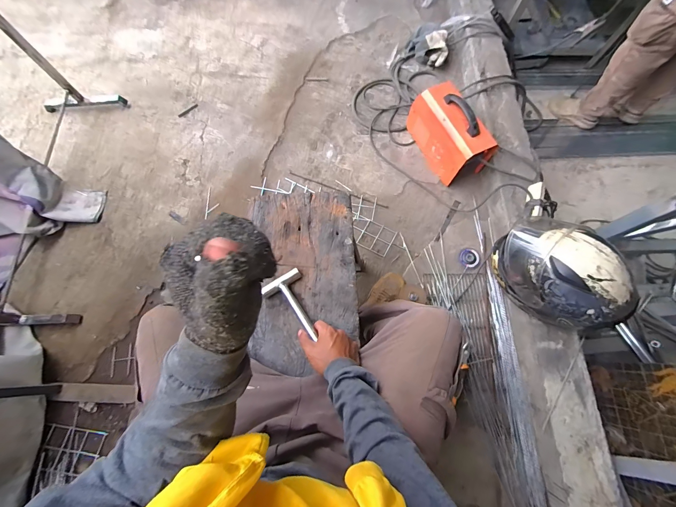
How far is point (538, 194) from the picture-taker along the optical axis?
1025 mm

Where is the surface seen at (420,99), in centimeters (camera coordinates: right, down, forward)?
(30.9, -57.8, 113.6)

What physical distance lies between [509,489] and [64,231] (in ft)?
5.599

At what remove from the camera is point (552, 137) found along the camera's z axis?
1616mm

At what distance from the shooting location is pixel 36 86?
142.4cm

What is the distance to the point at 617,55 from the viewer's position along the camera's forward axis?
1.307 m

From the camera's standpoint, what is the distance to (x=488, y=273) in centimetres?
107.8

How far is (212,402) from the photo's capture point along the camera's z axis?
0.263 metres

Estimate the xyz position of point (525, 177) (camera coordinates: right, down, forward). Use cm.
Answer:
(66.9, -27.2, 108.3)

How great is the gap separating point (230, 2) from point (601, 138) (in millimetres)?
2104

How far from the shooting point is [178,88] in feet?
4.652

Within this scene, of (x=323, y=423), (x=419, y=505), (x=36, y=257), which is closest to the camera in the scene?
(x=419, y=505)

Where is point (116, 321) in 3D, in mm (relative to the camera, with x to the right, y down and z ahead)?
(-741, 229, 1017)

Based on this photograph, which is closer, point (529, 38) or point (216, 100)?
point (216, 100)

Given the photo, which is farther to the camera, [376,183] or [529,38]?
[529,38]

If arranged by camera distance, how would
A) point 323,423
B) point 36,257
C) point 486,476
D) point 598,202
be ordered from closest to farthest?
point 323,423 < point 486,476 < point 36,257 < point 598,202

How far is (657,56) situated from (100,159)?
228.8cm

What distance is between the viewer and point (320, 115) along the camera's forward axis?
52.96 inches

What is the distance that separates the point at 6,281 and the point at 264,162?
0.966 metres

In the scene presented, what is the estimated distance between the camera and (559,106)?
65.64 inches

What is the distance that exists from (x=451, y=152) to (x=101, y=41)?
6.153 ft

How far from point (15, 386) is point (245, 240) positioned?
3.566 feet

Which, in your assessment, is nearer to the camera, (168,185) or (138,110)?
(168,185)
